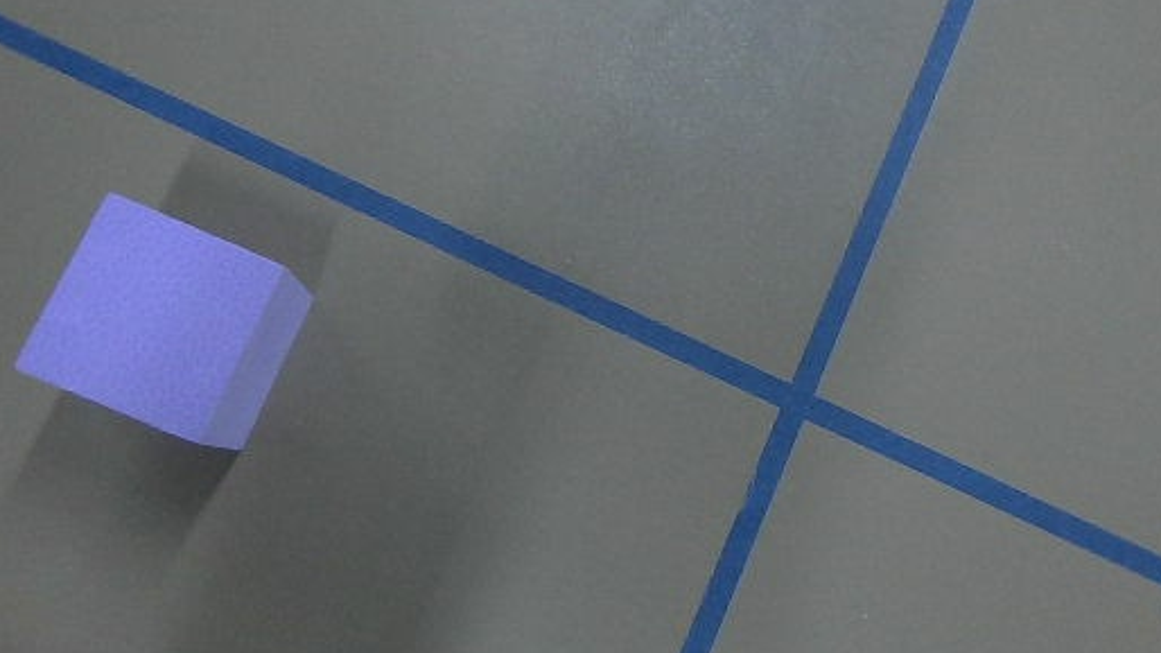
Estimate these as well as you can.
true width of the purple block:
7.4cm
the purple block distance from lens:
32.2cm
